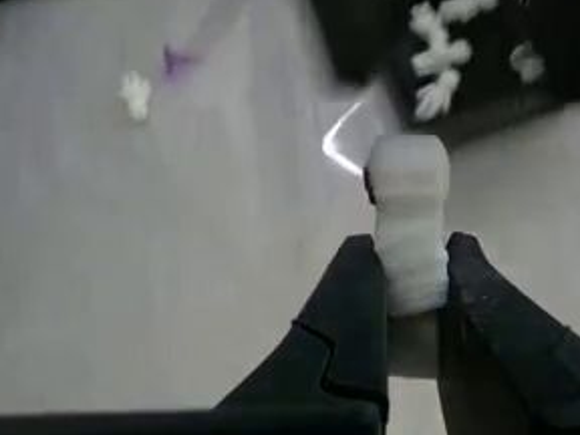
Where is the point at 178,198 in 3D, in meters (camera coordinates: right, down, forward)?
(-0.064, -0.012, 0.395)

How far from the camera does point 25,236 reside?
414mm

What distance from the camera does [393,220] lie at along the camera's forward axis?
9.5cm

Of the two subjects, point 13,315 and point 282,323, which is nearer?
point 282,323

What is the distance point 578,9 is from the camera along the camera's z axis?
0.283ft

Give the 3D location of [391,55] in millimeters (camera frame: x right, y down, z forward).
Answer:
(62, -99, 389)

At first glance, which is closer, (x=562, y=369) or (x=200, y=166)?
(x=562, y=369)

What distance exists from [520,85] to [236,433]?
1.175ft

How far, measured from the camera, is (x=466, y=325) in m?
0.080

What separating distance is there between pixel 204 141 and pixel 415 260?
0.326m

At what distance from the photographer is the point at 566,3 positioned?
9.0cm

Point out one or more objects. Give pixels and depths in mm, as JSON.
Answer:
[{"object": "small white trinket", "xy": [407, 206], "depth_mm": 94}]

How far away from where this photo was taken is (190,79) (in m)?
0.436

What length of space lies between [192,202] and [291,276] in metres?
0.080

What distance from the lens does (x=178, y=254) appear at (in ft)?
1.240

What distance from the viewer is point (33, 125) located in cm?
45.4

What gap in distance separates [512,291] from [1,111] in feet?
1.483
